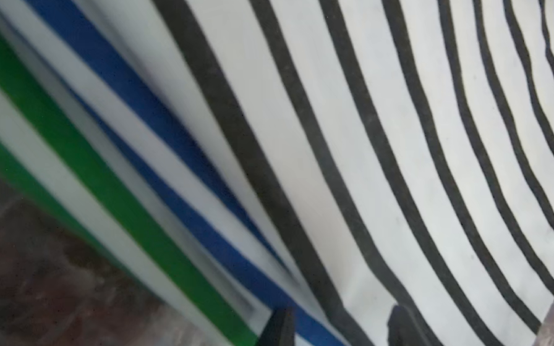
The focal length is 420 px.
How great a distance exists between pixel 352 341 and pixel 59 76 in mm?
100

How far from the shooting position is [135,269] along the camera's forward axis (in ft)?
0.33

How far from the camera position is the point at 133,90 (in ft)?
0.27

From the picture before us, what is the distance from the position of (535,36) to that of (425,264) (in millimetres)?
95

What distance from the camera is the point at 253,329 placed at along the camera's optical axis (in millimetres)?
118

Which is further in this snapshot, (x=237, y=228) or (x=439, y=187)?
(x=439, y=187)

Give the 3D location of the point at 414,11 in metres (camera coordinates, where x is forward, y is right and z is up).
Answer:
(0.108, 0.039, 0.042)

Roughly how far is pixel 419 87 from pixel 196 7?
2.76 inches

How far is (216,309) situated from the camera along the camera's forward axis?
0.365 ft

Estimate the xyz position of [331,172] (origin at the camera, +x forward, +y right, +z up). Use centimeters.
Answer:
(10.8, 1.4, 0.0)

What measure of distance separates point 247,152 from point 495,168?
105mm

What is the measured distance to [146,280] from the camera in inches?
4.06

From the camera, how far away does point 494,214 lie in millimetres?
156

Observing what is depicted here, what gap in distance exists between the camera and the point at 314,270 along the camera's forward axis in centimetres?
11.5

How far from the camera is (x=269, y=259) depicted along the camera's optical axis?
4.24 inches

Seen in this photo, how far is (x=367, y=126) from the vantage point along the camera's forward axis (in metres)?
0.11

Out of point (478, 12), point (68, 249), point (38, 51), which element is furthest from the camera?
point (478, 12)

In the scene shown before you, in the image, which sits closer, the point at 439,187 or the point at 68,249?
the point at 68,249

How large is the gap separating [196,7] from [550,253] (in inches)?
7.31

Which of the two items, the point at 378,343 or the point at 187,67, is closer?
the point at 187,67

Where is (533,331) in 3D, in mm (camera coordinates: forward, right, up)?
(188, 117, -67)

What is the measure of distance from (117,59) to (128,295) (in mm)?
52

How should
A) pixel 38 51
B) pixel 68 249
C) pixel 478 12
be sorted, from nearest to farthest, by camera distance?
pixel 38 51
pixel 68 249
pixel 478 12
